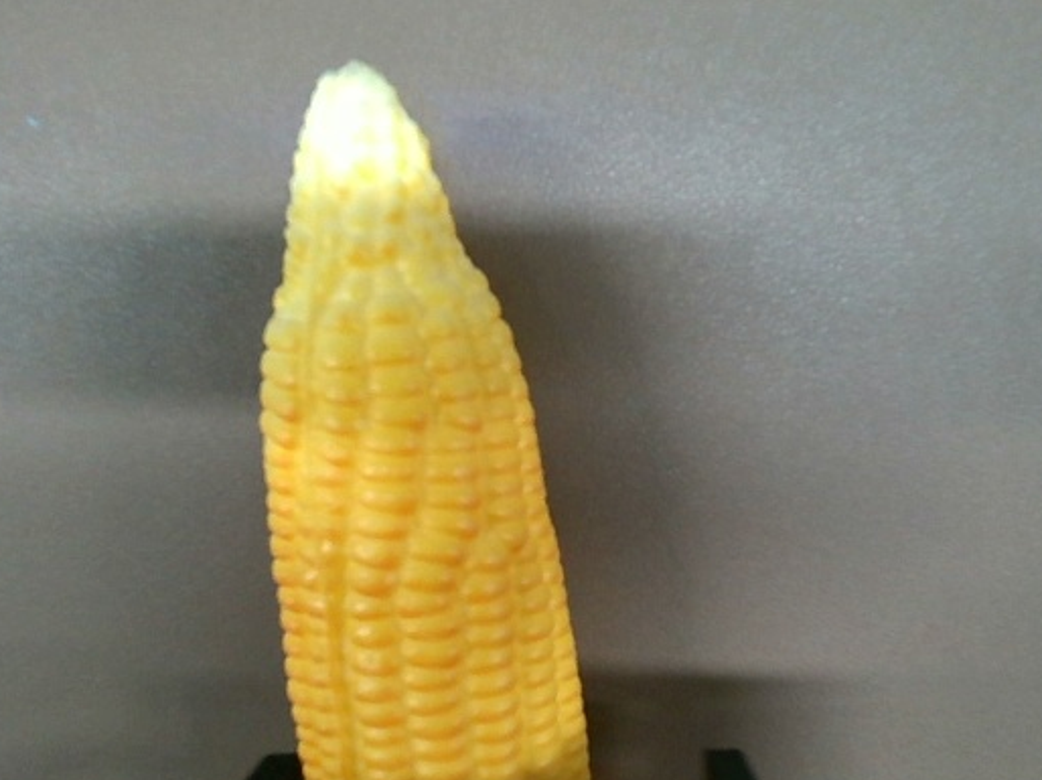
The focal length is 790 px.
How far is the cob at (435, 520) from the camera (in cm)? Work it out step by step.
Physical span: about 4.1 cm
Opposite edges: (271, 540), (548, 507)
Span in the image = sqrt((548 - 271)^2 + (540 - 507)^2) = 279 px
Distance from the camera = focal length * physical span / span in the image = 790 * 4.1 / 279 = 11.6 cm
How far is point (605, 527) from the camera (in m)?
0.148
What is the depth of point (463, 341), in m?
0.107
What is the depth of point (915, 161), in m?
0.130
